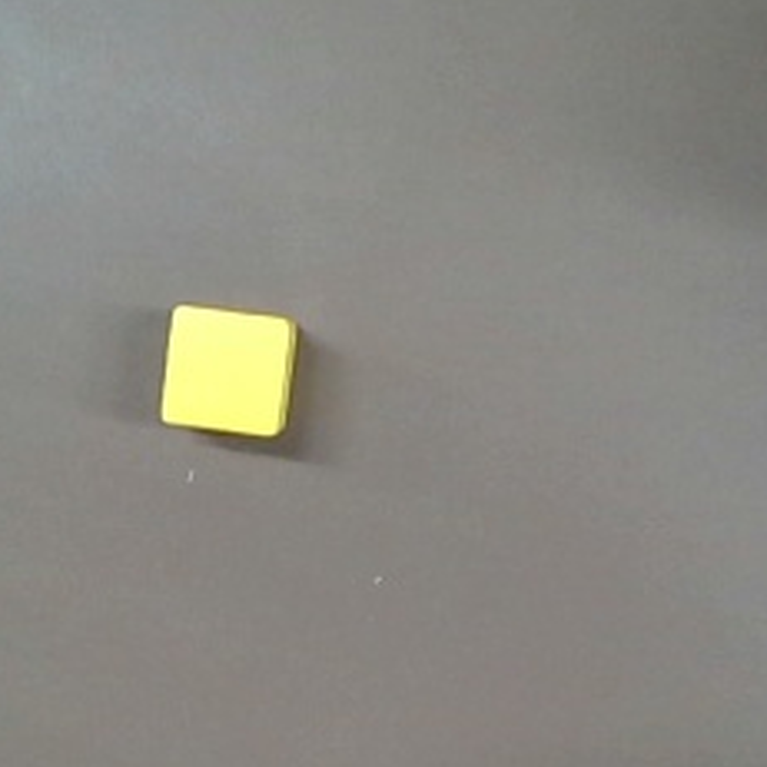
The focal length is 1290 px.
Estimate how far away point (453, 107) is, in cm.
57.0
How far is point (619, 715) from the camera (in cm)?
60.1
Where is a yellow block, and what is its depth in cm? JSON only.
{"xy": [234, 356], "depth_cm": 53.6}
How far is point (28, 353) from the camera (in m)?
0.588
